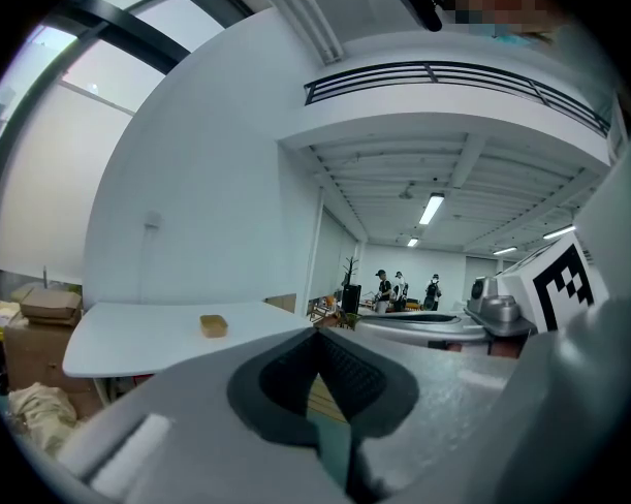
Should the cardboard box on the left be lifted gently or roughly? Gently
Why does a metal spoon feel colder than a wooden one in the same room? Metal conducts heat away from your hand faster than wood does.
Which one is closer up, point (336, 122) or point (335, 292)? Return JSON. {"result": "point (336, 122)"}
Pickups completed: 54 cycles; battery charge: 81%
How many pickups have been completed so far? 54 cycles
Along the viewing direction, how far away is the container at (213, 323) in m? No need to be exact. Return JSON. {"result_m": 0.6}
Say whether point (410, 276) is located less than 2.2 m from the camera that shot this. Return JSON. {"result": false}
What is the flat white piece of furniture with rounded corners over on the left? Table
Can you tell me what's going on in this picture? A fisheye view from a gripper shows a bright, white-walled workspace with a white table, a balcony above and a few people standing in the background.
